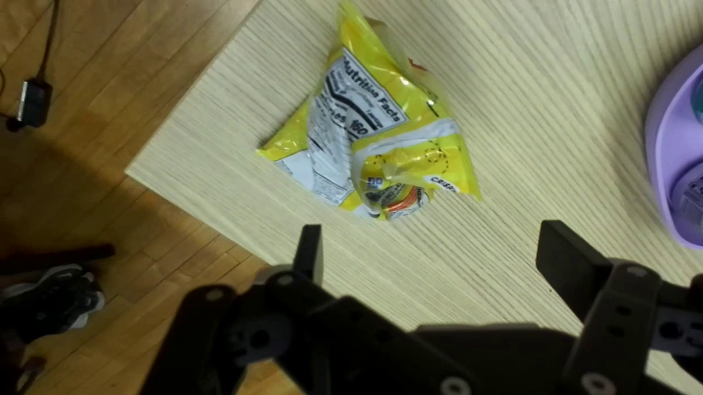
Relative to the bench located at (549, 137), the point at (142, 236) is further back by 92 centimeters.
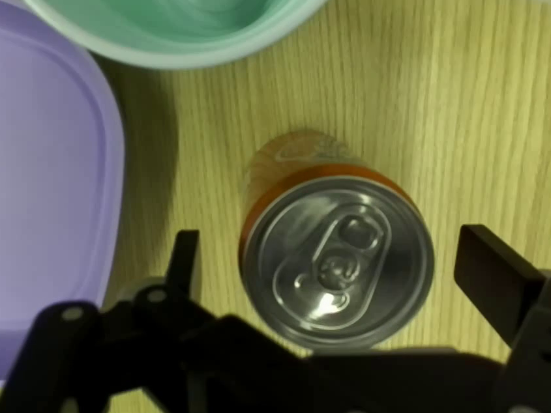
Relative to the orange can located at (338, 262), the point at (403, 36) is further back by 7 centimeters.
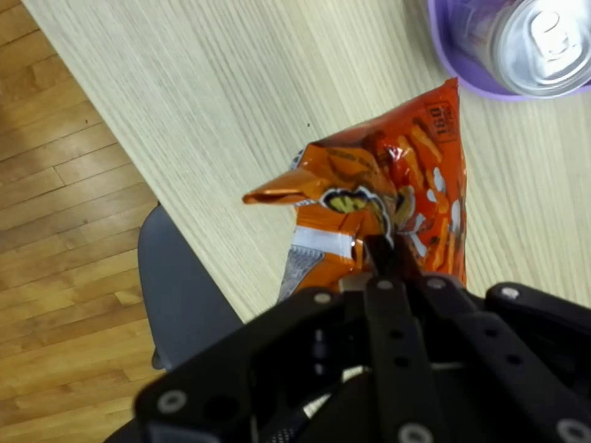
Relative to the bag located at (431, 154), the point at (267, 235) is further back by 23 centimeters.
